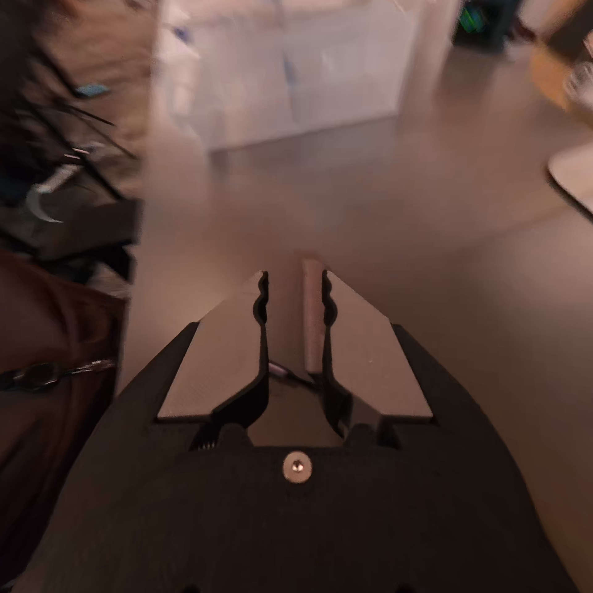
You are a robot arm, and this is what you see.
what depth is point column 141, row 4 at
311.6 centimeters

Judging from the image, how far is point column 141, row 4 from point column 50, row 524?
516.6 centimeters

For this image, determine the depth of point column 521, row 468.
15.9 centimeters

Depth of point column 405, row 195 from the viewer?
27.1 centimeters

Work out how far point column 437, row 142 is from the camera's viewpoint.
29.9 centimeters

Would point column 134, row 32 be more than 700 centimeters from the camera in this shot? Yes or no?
no

